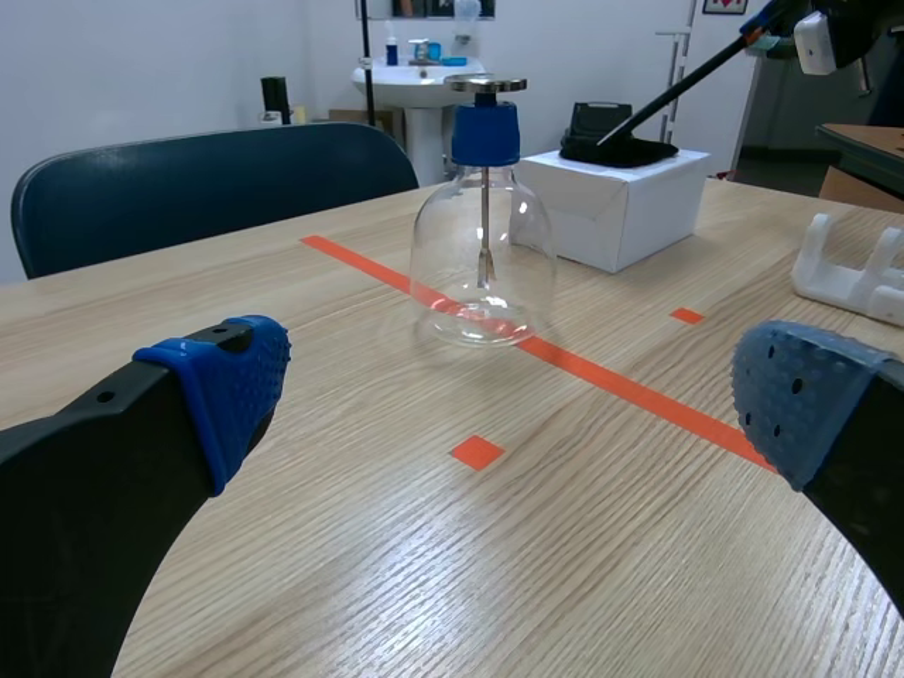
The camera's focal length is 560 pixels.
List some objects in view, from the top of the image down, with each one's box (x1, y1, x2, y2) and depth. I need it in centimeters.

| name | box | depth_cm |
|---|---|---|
| blue bottle | [386, 21, 398, 66] | 235.9 |
| white pedestal sink | [352, 58, 484, 186] | 217.6 |
| dark blue chair | [11, 123, 418, 278] | 52.4 |
| white box | [517, 150, 709, 273] | 44.9 |
| clear glass bottle | [410, 165, 557, 346] | 31.6 |

